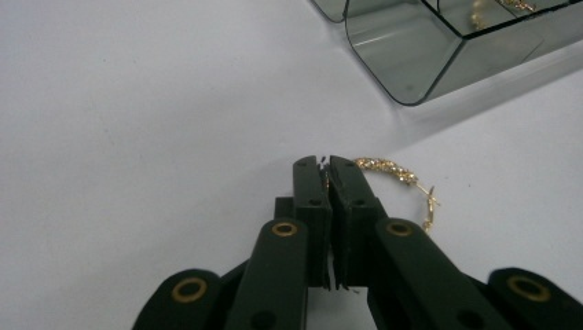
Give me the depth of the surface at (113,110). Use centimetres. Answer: 12.7
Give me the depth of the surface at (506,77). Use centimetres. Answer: 15.2
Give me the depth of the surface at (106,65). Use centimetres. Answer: 13.9
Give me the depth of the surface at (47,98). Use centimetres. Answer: 12.8
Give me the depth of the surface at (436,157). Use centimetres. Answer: 12.6
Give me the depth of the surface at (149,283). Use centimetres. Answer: 9.6
